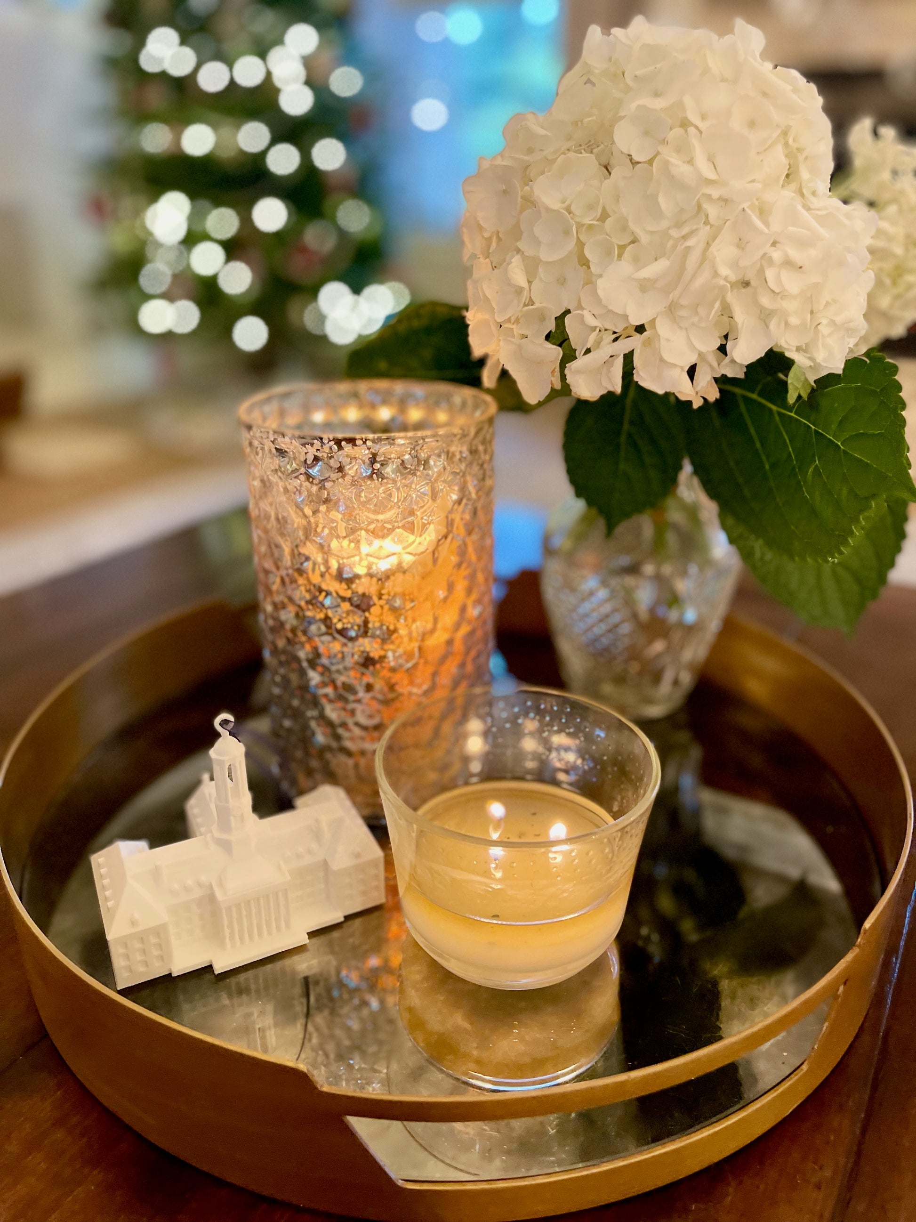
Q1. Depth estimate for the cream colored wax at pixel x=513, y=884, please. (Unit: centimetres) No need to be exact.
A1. Approximately 51 centimetres.

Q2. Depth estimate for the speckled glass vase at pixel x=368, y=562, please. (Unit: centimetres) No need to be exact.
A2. Approximately 59 centimetres.

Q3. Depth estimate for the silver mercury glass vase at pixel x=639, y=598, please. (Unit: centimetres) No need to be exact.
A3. Approximately 70 centimetres.

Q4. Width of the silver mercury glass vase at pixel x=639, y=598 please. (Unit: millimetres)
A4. Approximately 85 millimetres.

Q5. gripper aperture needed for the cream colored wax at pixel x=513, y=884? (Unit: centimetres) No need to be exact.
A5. Approximately 7 centimetres.

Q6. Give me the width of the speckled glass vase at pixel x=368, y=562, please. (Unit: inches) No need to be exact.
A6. Approximately 4 inches.

